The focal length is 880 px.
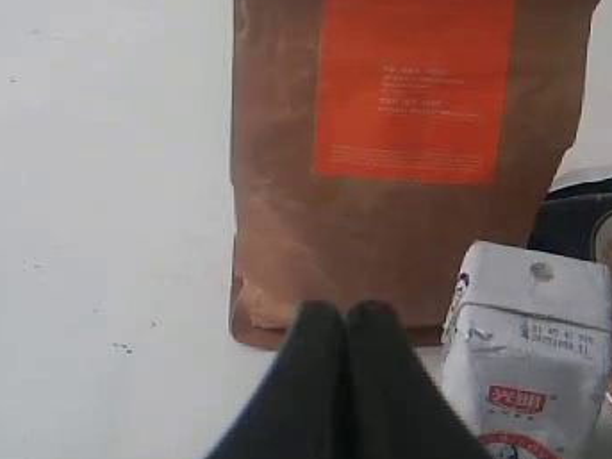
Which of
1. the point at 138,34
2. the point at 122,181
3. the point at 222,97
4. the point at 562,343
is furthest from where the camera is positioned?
the point at 138,34

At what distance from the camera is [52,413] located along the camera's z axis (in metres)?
0.351

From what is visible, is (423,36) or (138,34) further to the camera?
(138,34)

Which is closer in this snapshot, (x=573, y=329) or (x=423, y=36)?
(x=573, y=329)

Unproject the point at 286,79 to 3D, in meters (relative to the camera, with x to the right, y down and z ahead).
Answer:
(-0.007, -0.051, 0.297)

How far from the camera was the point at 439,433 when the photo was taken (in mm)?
86

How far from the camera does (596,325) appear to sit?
25.8 centimetres

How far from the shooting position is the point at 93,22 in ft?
1.848

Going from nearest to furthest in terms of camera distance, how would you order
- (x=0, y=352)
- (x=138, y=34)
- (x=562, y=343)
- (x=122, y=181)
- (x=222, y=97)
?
(x=562, y=343), (x=0, y=352), (x=122, y=181), (x=222, y=97), (x=138, y=34)

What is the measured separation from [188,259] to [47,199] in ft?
0.274

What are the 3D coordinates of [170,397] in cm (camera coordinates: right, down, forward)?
(-5.3, 6.5, 35.6)

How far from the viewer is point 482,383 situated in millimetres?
263

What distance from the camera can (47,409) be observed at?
351mm

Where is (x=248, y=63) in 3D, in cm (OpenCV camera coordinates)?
(-2.0, -5.7, 29.6)

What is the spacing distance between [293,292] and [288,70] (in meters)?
0.096

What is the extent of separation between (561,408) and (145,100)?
317 millimetres

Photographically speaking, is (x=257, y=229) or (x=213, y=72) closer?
(x=257, y=229)

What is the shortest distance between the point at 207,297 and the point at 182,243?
36 mm

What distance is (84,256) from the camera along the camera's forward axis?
41.0 centimetres

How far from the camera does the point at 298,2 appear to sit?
0.934 ft

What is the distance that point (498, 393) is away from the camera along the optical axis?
0.264 meters

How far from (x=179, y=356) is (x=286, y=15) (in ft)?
0.508

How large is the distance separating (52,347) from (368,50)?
0.184m
